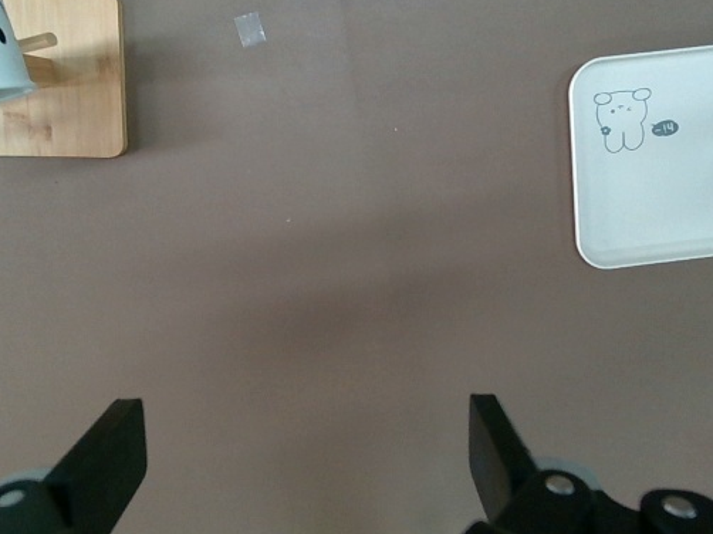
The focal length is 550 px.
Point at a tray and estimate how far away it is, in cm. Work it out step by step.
Position in the image: (683, 134)
Opposite edges: (675, 51), (698, 255)
Apparent size = √((698 - 675)² + (255 - 51)²) = 205 px
Actual size ≈ 21.8 cm
Distance = focal length × actual size / apparent size = 550 × 21.8 / 205 = 58.5 cm
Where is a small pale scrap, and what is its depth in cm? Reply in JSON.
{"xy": [250, 30], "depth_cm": 54.4}
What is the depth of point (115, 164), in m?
0.563
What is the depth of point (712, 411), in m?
0.620
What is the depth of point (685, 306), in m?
0.599
